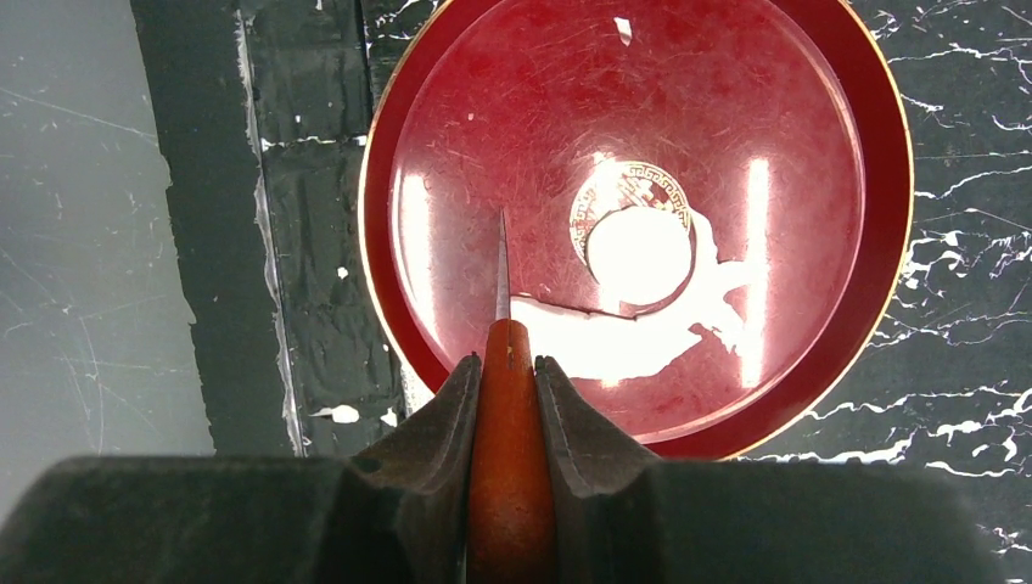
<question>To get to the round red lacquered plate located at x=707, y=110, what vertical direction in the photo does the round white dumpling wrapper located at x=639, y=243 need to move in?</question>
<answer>up</answer>
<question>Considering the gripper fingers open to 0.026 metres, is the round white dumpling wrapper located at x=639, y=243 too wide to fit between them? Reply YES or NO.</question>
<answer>YES</answer>
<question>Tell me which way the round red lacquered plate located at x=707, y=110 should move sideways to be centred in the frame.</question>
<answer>left</answer>
